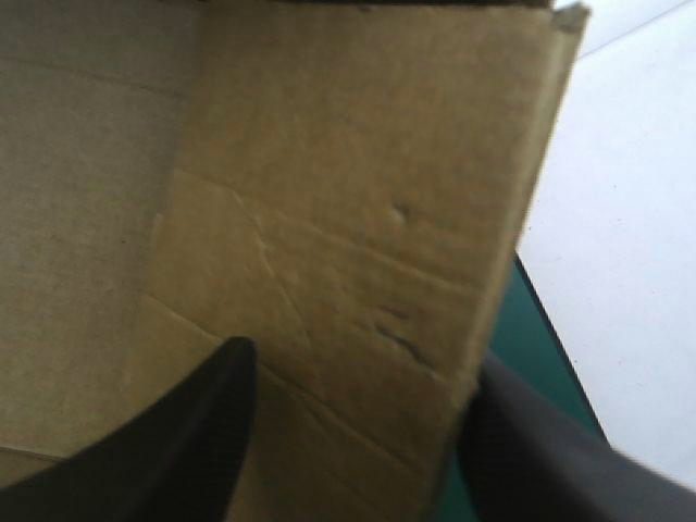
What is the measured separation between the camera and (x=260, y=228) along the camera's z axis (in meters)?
0.124

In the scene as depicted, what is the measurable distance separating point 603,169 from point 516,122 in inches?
5.90

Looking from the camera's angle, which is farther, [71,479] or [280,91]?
[280,91]

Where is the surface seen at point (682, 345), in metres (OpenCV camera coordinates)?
(0.136, 0.044, 0.220)

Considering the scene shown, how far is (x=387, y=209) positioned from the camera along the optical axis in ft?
0.332

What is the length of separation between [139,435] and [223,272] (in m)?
0.057

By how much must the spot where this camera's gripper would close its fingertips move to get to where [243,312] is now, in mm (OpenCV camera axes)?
(-26, -14, 6)

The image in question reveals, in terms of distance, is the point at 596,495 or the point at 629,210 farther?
the point at 629,210

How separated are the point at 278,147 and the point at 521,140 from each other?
5.5 centimetres

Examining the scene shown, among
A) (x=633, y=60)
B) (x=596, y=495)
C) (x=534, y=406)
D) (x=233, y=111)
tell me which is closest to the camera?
(x=596, y=495)

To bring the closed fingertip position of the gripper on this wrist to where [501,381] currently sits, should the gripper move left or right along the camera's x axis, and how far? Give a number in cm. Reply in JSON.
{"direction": "right", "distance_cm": 2.7}

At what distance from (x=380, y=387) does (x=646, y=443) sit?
178mm

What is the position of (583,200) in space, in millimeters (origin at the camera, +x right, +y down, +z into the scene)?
(95, -14, 216)

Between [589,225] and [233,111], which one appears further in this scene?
[589,225]

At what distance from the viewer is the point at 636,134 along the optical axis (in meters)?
0.213

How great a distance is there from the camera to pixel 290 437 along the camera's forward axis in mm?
119

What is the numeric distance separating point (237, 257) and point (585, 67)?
0.161 meters

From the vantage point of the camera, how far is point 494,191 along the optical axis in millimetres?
88

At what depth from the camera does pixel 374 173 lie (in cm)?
10.3

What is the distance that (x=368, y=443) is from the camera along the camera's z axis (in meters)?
0.105

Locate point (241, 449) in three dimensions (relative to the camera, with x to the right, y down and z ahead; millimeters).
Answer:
(-22, 44, 112)

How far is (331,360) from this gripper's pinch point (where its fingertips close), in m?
0.014

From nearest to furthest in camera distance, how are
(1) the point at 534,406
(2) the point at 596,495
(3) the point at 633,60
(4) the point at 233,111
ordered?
(2) the point at 596,495, (1) the point at 534,406, (4) the point at 233,111, (3) the point at 633,60

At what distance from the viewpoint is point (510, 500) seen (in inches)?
3.34

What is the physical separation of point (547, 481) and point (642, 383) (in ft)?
0.594

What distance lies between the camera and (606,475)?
0.071 m

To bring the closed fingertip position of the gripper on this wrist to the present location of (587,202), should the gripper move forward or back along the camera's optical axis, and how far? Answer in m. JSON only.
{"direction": "forward", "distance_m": 0.094}
